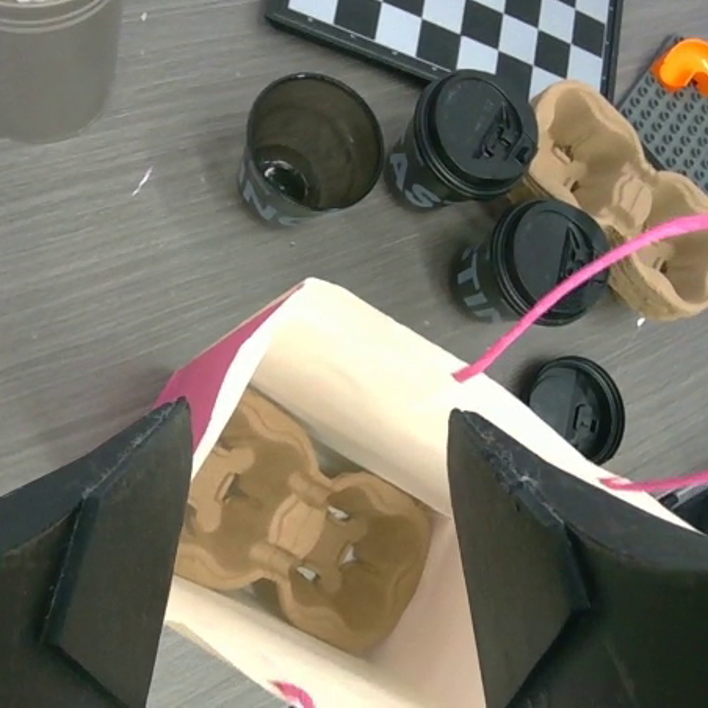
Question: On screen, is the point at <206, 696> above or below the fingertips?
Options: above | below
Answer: below

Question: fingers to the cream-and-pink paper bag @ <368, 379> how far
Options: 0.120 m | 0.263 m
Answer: 0.120 m

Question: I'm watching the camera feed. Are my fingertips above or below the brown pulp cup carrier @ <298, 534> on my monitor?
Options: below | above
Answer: above

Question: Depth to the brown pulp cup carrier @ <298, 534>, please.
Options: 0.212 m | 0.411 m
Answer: 0.411 m

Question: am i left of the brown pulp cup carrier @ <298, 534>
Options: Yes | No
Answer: No

